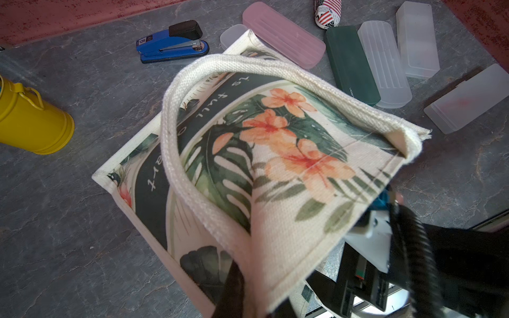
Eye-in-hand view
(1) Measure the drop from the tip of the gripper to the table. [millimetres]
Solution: 233 mm
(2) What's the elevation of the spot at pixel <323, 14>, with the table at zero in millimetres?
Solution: 32 mm
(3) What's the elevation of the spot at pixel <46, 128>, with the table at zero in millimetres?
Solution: 44 mm
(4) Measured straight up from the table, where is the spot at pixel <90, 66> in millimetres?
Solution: 0 mm
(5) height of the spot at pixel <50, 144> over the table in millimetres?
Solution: 20 mm
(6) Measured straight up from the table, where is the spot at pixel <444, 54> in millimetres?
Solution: 0 mm
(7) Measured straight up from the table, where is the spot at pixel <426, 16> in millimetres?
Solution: 25 mm
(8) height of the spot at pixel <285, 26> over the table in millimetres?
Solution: 18 mm
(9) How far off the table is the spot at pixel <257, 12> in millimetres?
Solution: 19 mm
